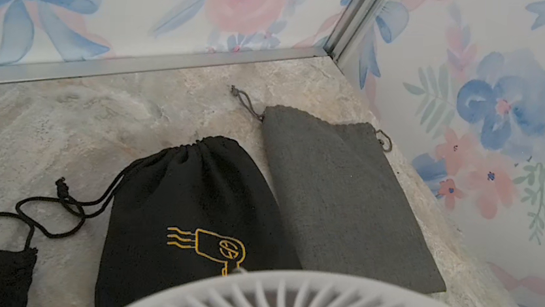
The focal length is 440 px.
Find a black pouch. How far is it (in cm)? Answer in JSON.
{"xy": [195, 217], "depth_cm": 34.6}
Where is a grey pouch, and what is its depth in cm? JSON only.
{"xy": [347, 215], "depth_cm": 52.1}
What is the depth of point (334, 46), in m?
0.789
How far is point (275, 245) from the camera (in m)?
0.365
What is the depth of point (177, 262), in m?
0.325
